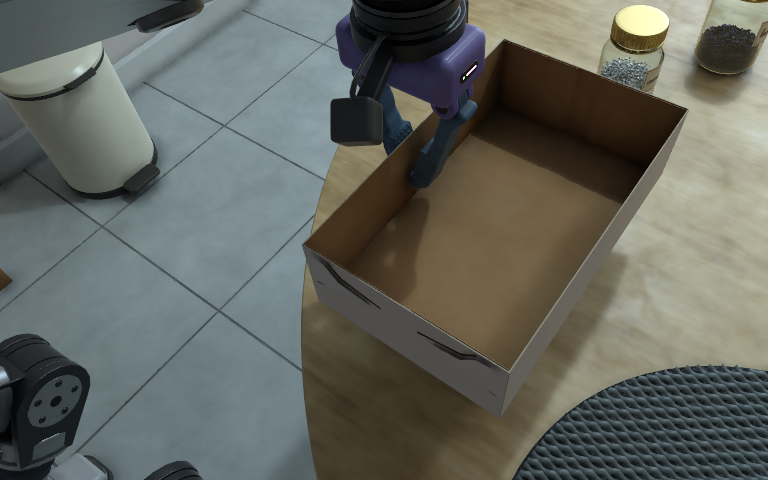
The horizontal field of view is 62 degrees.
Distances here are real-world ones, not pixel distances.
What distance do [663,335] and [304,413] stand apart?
0.904 meters

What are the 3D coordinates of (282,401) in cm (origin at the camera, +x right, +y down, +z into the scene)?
(-20.6, 32.7, 128.6)

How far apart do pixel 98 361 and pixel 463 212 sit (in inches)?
45.35

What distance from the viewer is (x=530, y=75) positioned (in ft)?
1.695

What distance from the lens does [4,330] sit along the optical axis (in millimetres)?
1448

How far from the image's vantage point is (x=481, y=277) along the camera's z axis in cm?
45.9

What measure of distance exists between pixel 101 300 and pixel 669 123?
4.425 ft

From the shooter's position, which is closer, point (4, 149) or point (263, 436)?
point (263, 436)

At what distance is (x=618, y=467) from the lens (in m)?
0.431

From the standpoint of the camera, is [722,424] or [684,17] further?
[684,17]

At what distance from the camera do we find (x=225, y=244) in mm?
1542

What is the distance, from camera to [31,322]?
1454mm

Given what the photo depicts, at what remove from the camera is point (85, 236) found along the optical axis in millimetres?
1596

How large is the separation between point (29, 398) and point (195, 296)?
0.538 metres

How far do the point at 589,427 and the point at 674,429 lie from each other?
2.27 inches

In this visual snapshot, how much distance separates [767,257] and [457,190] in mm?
264

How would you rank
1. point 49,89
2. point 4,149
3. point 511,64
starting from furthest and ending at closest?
point 4,149, point 49,89, point 511,64

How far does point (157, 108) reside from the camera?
6.136 feet

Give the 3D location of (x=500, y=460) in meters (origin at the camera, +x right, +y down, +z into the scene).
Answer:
(0.082, 0.154, 0.444)

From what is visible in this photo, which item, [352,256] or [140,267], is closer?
[352,256]

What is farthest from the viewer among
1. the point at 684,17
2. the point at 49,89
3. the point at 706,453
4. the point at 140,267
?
the point at 140,267

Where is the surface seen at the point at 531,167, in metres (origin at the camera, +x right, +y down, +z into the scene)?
(0.120, -0.059, 0.517)

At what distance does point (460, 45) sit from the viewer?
0.371 m
